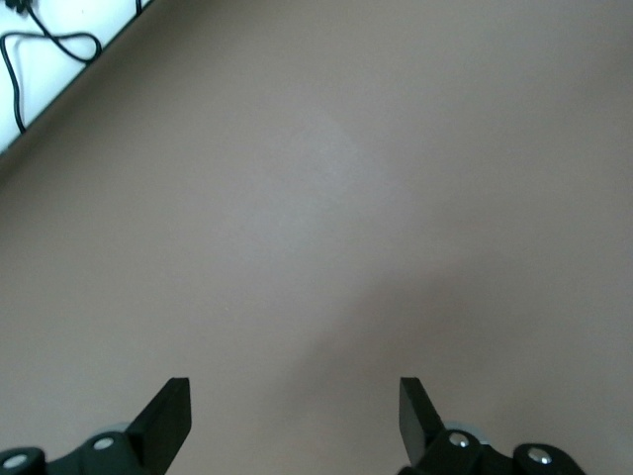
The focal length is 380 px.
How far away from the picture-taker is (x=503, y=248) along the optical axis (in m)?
0.470

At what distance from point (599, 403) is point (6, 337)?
2.492 ft

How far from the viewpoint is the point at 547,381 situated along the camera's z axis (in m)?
0.467

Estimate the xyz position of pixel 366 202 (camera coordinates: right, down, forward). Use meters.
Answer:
(0.058, -0.049, 0.479)

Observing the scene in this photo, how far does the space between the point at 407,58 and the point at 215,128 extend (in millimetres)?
258

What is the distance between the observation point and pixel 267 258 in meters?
0.485

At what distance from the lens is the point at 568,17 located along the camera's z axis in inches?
18.33

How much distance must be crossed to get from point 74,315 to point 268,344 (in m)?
0.259

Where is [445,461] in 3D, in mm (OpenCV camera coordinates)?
(32, 56, 97)

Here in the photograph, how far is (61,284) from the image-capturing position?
1.635 feet

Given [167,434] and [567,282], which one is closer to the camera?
[167,434]

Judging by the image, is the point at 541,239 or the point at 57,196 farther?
the point at 57,196

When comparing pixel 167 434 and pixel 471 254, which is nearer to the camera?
pixel 167 434

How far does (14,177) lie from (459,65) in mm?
592

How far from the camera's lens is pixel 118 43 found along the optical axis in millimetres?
493

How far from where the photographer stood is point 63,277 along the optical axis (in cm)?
49.8

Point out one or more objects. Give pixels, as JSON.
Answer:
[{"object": "cable", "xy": [51, 38]}]

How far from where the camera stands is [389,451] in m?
0.477
